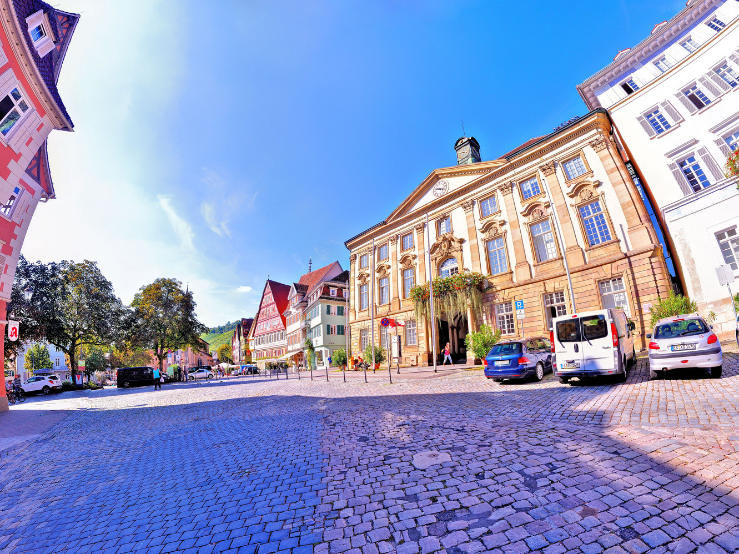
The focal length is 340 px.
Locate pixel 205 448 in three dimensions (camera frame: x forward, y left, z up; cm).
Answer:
(675, 275, -309)

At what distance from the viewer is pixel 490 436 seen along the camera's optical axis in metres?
4.91

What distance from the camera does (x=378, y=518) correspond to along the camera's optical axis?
2.97m

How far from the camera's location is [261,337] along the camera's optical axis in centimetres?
6421

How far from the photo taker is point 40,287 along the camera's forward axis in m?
31.6

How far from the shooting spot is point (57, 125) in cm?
1491

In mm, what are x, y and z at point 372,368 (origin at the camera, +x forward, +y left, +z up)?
(27833, -831, -7406)

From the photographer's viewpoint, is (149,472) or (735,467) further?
(149,472)

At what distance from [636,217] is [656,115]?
5800mm

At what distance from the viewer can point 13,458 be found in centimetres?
811

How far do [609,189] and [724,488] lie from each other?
59.9 feet

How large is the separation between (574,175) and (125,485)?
72.0 ft

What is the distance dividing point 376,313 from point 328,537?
26626 millimetres

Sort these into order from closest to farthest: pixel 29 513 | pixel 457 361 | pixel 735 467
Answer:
pixel 735 467
pixel 29 513
pixel 457 361

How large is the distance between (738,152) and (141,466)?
21077 millimetres

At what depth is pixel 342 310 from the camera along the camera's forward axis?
44.7 metres

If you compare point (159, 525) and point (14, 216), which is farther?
point (14, 216)

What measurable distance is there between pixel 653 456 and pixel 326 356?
117ft

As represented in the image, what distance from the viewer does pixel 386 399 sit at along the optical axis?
10083 mm

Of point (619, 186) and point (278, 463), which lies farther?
point (619, 186)

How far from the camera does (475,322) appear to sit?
21230 mm

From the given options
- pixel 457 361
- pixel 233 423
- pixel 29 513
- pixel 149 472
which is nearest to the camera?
pixel 29 513

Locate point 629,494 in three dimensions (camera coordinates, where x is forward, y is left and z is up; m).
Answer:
(2.58, -2.33, -1.93)
